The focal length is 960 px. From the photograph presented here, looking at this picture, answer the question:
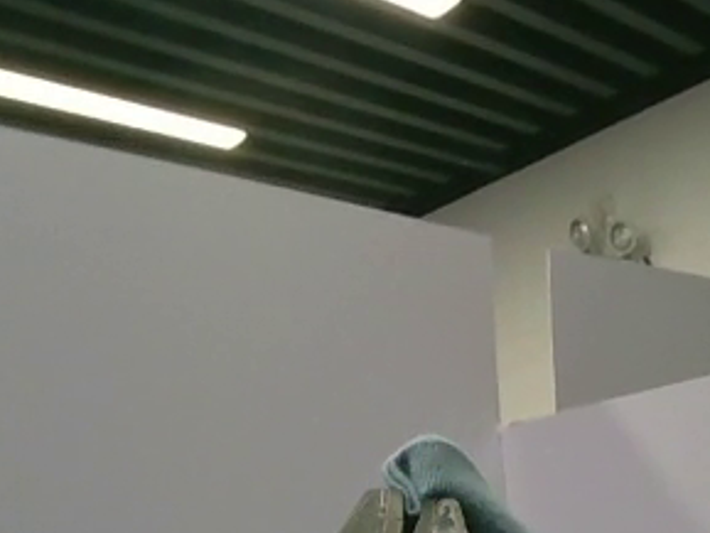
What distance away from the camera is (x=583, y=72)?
2.72m

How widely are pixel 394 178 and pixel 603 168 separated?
2.429 ft

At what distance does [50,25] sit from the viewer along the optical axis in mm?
2438

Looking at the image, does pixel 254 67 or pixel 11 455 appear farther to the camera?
pixel 254 67

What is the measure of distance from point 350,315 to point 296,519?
0.852 ft

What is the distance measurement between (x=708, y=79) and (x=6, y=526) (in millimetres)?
2330

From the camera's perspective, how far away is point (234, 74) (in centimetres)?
268.9

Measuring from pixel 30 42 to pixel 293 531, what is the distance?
5.909 feet

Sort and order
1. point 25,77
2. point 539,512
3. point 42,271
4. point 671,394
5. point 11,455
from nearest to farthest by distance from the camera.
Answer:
point 11,455, point 42,271, point 671,394, point 539,512, point 25,77

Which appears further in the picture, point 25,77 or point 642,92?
point 642,92

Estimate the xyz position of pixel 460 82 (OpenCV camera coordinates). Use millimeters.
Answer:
(309, -524, 2789)

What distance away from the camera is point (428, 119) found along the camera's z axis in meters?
2.95

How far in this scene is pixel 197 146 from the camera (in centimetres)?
300.4

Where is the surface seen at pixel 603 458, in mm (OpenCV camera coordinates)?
(305, 236, 1140)

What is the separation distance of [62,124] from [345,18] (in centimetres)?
89.7

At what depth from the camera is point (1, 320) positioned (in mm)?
933

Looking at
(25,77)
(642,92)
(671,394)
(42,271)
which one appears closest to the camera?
(42,271)

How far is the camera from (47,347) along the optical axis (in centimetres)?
95.3

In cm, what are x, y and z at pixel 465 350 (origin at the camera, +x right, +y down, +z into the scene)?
(15.0, 11.4, 128.2)

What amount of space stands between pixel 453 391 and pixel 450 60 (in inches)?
62.00

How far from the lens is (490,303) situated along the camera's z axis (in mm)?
1337

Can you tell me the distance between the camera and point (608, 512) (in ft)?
3.68

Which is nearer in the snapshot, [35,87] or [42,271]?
[42,271]
